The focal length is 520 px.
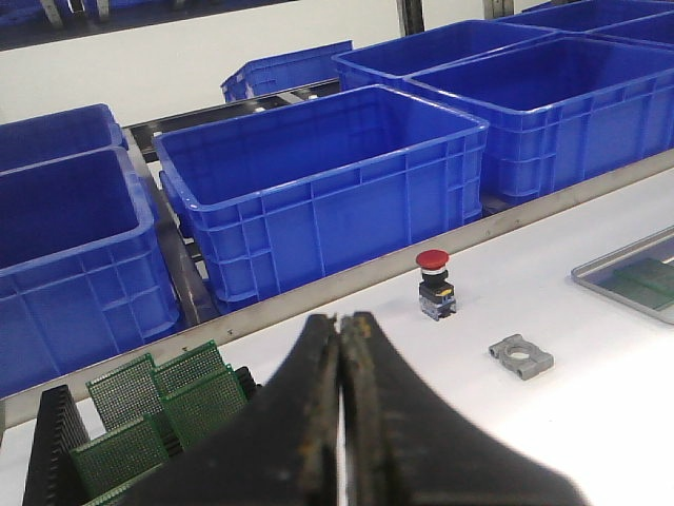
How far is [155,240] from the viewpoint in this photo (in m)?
0.582

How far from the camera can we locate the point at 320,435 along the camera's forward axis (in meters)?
0.076

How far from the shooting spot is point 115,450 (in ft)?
1.289

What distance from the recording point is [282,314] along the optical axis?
0.679 metres

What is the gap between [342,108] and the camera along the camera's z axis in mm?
950

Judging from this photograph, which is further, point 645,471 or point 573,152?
point 573,152

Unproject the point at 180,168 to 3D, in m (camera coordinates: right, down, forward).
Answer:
(-0.260, -0.102, 0.856)

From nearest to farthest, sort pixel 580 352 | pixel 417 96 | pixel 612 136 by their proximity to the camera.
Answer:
pixel 580 352
pixel 612 136
pixel 417 96

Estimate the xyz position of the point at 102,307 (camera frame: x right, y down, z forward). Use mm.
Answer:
(-261, 86, 576)

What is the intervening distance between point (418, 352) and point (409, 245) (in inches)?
8.30

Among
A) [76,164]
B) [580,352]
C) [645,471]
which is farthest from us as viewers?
[76,164]

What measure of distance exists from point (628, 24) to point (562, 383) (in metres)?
1.019

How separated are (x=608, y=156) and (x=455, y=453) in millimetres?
925

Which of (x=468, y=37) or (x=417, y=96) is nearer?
(x=417, y=96)

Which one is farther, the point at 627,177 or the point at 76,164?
the point at 627,177

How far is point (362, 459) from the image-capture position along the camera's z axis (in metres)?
0.085

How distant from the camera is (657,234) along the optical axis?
0.697m

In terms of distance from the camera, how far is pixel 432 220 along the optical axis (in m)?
0.749

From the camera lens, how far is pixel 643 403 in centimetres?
44.9

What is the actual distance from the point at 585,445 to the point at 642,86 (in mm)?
637

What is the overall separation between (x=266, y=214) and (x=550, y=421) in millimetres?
367

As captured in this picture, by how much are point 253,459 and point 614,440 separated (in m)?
0.449

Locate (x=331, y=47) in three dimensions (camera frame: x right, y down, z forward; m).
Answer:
(-0.024, -0.643, 1.835)
